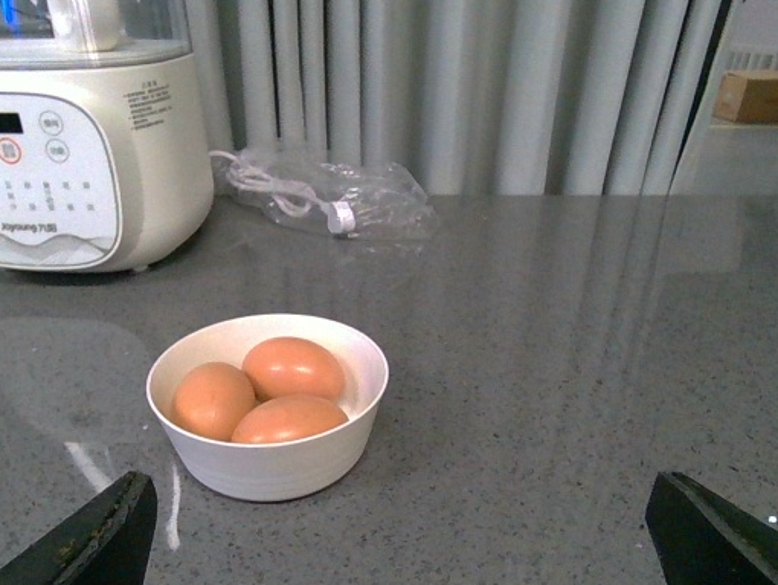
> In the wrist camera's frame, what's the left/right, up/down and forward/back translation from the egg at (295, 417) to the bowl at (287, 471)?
0.3 cm to the left, then 2.3 cm down, then 0.7 cm back.
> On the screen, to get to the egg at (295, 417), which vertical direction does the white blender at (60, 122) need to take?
Down.
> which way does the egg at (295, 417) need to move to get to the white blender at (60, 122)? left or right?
Left.
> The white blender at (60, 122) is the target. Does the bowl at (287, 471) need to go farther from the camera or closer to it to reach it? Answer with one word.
Farther.
